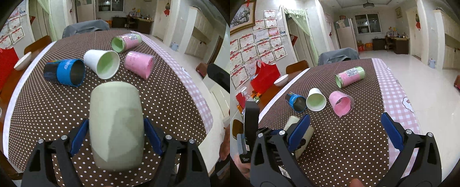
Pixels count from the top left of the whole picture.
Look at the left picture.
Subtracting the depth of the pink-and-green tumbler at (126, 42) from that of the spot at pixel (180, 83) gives -52 millimeters.
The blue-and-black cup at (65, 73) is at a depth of 158 millimeters.
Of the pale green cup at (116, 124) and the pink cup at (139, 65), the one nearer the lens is the pale green cup.
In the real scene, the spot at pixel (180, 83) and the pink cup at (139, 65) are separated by 151 millimeters, point to point.
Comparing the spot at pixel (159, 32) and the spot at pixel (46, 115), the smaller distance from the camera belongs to the spot at pixel (46, 115).
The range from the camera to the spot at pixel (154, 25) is 2577 millimeters.
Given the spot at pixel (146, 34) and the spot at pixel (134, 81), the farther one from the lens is the spot at pixel (146, 34).
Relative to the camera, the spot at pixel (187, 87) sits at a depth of 222 millimeters.
